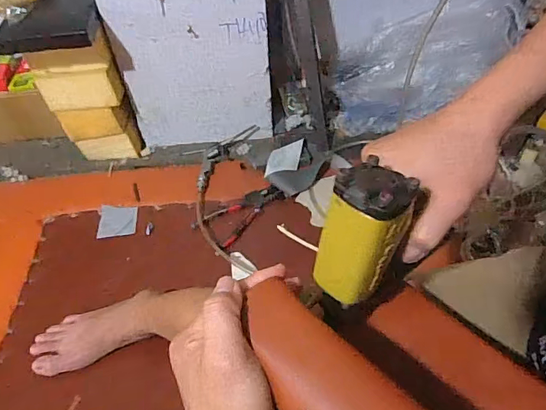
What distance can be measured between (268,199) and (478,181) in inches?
26.66

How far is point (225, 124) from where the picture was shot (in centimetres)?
107.0

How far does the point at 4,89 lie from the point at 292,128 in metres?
0.662

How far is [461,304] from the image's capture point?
1.402 ft

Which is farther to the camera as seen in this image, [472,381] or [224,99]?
[224,99]

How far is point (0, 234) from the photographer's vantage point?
954mm

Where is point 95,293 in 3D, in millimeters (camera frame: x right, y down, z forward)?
(-326, 163, 827)

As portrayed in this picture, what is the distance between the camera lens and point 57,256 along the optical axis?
0.907m

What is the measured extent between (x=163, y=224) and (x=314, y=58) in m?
0.559

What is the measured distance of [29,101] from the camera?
104.3cm

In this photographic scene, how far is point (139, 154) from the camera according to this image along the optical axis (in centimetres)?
106.4

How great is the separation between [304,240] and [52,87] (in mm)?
602

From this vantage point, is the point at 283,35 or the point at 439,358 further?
the point at 283,35

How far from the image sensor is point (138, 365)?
765 millimetres

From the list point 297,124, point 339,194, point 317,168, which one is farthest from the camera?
point 297,124

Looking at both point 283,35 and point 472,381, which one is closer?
point 472,381

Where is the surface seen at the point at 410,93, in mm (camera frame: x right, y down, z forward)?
(332, -268, 1049)

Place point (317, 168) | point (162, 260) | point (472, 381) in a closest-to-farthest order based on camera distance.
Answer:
point (472, 381) → point (162, 260) → point (317, 168)

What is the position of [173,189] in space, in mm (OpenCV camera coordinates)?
(-225, -34, 1013)

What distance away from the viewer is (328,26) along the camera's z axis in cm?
108.7

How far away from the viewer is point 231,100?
1.030m

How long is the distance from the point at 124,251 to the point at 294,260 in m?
0.343

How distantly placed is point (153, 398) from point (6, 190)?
611 millimetres
